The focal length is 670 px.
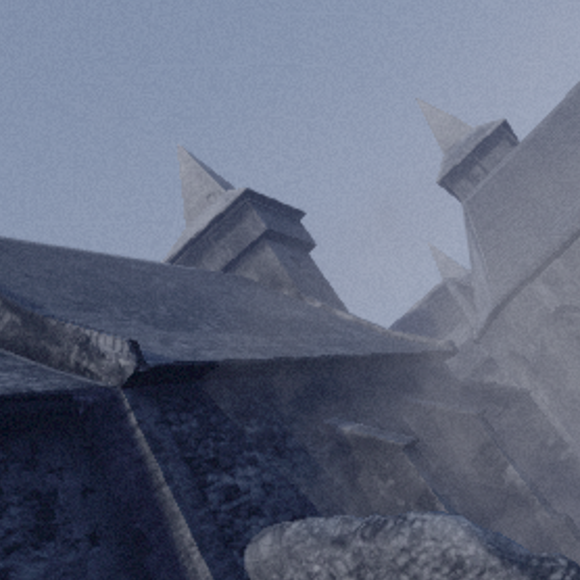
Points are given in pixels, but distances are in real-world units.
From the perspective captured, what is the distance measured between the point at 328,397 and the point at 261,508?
383 cm

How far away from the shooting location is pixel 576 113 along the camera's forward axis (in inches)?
915

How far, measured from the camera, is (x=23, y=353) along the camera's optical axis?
9.58 meters

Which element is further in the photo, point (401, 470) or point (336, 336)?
point (336, 336)

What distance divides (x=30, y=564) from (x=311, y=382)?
6.28 meters

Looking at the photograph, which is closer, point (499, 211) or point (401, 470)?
point (401, 470)

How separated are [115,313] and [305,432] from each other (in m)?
3.79

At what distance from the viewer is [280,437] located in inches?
422

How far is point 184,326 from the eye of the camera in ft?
42.2

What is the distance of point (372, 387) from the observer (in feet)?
48.5

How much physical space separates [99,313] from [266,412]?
3239 millimetres

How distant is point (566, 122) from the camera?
926 inches

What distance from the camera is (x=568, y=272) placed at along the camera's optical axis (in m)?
21.5

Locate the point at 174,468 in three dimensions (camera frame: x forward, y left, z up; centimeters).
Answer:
(853, 130, -198)

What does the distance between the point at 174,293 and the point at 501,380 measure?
16.7 meters

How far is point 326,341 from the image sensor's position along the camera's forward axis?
615 inches

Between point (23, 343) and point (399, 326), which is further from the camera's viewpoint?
point (399, 326)

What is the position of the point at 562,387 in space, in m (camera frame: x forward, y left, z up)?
(21.40, -8.68, -2.94)

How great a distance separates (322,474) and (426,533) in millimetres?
3819

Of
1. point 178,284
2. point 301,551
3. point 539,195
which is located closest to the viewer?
point 301,551

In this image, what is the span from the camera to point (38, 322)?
946cm

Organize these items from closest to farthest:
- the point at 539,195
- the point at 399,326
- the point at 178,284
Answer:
the point at 178,284 → the point at 539,195 → the point at 399,326

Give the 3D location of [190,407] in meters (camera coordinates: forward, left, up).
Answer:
(9.52, 1.27, -1.47)
